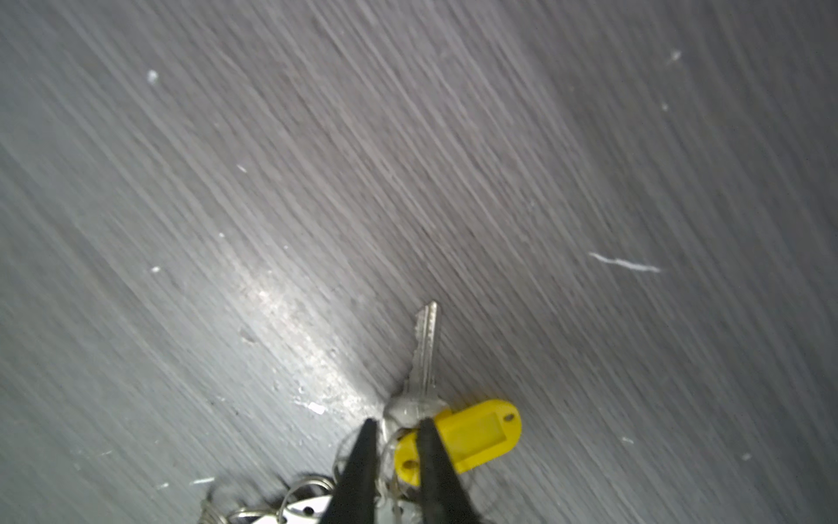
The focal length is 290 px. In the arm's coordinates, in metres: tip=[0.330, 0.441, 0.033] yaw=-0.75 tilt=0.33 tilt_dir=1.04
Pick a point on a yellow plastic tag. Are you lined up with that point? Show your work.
Yellow plastic tag: at (478, 432)
Where the gripper would land: (399, 408)
Offset right in the image ≈ 0.027 m
Offset up in the image ≈ -0.005 m
Image right, in the arm's axes = (cos(yaw), sin(yaw)) = (cos(-0.75), sin(-0.75)) = (0.732, -0.682)
Image up, in the arm's axes = (-sin(yaw), cos(yaw)) = (0.682, 0.732)
Move = offset right * image right + offset up * image up = 0.027 * (0.732, -0.682) + (-0.005) * (0.682, 0.732) = (0.016, -0.022) m
New position = tip + move = (0.330, 0.441) + (0.016, -0.022) = (0.346, 0.419) m
Distance to move = sqrt(0.016^2 + (-0.022)^2) = 0.027 m
Lined up (within 0.02 m)? 0.027 >= 0.02, so no
